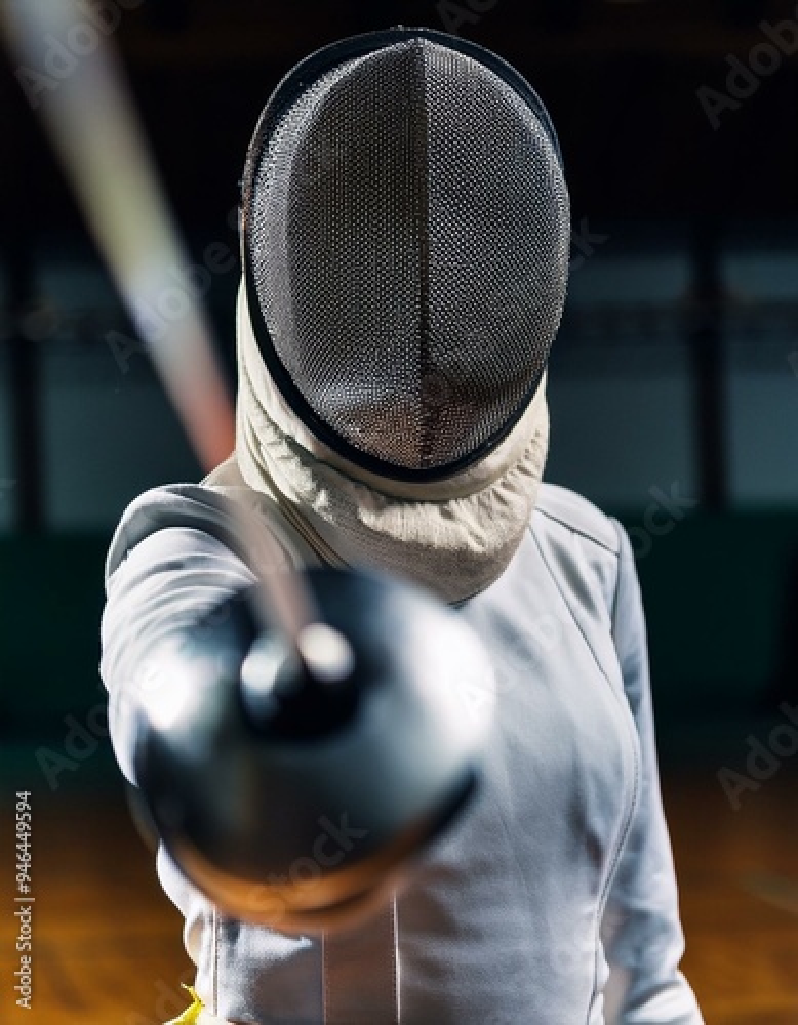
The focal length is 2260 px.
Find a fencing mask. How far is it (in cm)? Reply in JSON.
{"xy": [399, 279], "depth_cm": 148.6}
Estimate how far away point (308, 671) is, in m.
1.200
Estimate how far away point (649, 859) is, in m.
1.855
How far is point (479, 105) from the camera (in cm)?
153.4
